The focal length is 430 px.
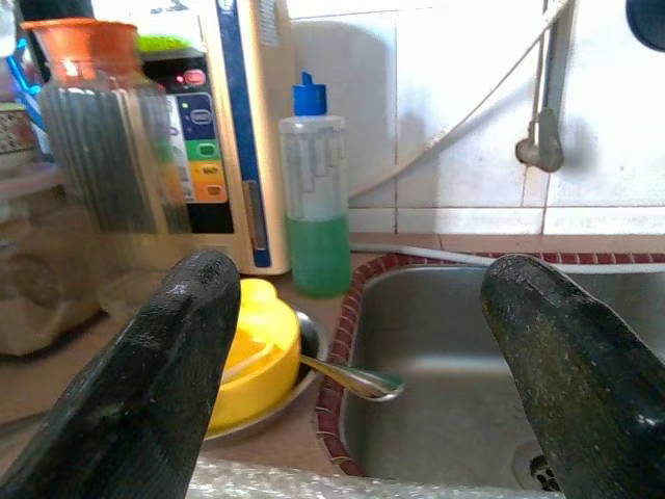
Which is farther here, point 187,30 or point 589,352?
point 187,30

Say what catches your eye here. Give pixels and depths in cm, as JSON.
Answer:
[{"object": "spoon", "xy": [348, 377], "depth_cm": 23.9}, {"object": "yellow lid", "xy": [250, 348], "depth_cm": 27.0}]

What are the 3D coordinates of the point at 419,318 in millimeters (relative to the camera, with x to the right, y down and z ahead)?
(104, 85, 509)

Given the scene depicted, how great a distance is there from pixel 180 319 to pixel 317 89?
0.33m

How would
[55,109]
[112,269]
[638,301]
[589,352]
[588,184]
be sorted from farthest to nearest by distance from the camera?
1. [588,184]
2. [638,301]
3. [112,269]
4. [55,109]
5. [589,352]

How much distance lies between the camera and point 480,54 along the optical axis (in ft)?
1.59

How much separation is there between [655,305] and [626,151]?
18.7 centimetres

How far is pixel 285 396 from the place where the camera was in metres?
0.25

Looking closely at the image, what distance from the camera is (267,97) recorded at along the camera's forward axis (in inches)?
14.44

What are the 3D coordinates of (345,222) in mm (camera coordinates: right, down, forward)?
(11, -25, 406)

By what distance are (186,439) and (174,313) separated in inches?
0.86

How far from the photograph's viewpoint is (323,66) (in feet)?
1.69

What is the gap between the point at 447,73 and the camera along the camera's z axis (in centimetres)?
49.9

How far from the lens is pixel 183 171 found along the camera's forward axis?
39.6 cm

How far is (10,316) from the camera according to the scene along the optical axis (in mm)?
320

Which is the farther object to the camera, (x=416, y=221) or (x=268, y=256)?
(x=416, y=221)

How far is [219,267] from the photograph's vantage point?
9.3 centimetres

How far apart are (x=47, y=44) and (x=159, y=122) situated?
0.09 meters
